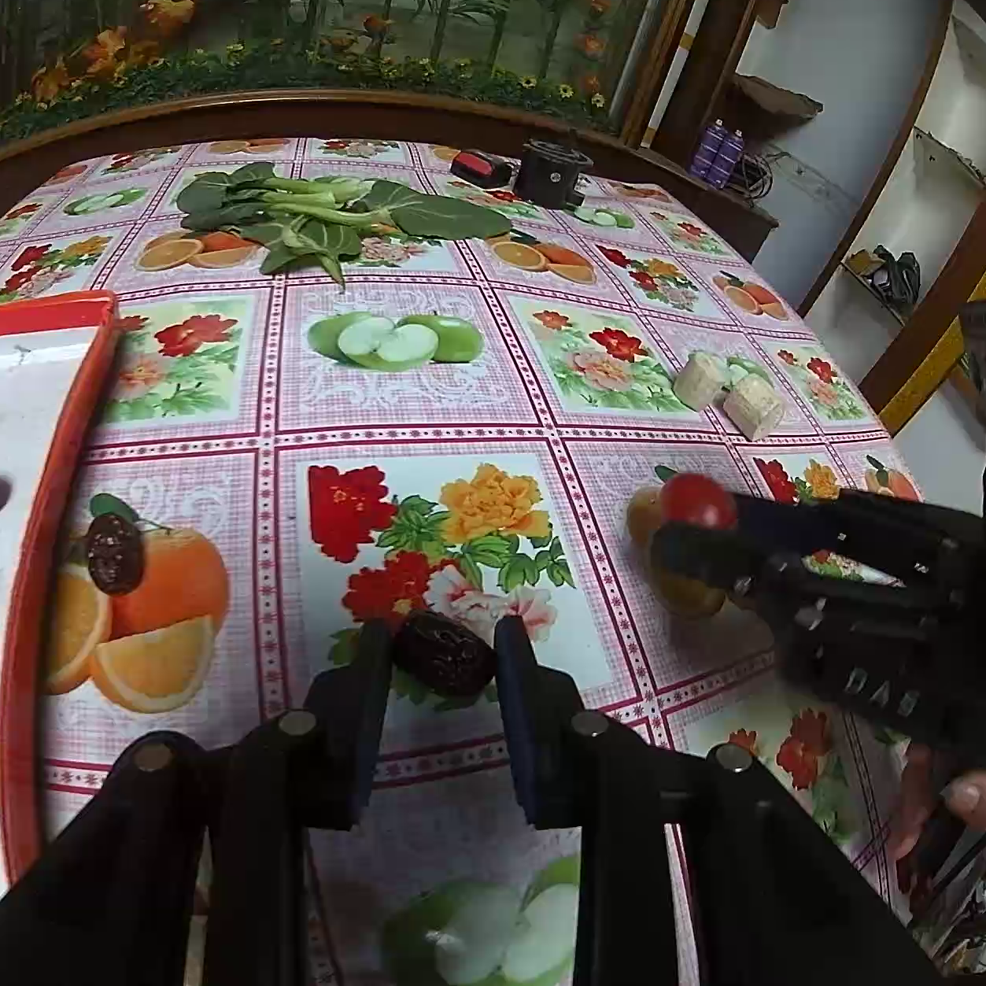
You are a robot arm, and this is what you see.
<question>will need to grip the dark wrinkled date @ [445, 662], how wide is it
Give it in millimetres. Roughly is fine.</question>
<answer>18</answer>
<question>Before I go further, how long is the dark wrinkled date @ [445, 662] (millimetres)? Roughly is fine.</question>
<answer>26</answer>
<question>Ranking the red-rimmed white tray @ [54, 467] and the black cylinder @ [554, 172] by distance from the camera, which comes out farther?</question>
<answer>black cylinder</answer>
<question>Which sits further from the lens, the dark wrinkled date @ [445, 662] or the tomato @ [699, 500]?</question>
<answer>tomato</answer>
